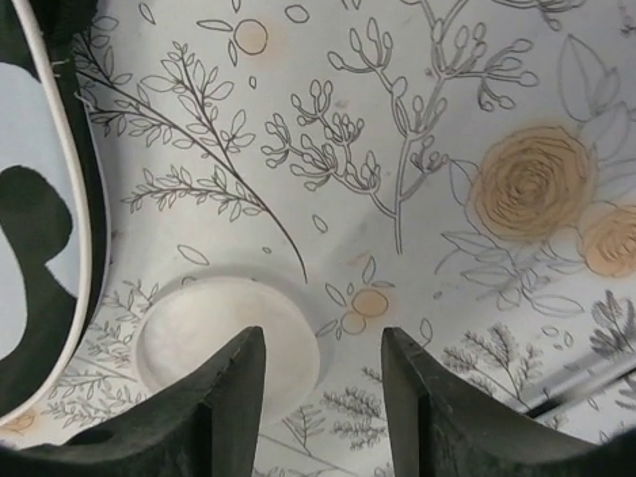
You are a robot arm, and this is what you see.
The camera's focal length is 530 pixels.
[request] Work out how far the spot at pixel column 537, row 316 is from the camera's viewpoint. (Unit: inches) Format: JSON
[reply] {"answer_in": 7.5}
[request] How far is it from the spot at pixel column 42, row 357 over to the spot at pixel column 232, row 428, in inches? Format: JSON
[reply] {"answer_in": 3.9}
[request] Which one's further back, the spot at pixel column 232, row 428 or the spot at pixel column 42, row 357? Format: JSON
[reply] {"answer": "spot at pixel column 42, row 357"}
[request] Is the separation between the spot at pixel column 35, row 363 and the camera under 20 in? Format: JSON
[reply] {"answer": true}
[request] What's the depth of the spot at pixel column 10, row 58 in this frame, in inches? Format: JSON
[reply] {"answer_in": 5.0}
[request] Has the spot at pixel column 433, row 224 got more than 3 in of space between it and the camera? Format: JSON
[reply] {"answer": true}
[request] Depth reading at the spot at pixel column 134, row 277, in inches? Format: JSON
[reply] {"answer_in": 7.0}
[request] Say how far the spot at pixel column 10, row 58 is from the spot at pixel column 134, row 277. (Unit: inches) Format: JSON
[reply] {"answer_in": 3.0}
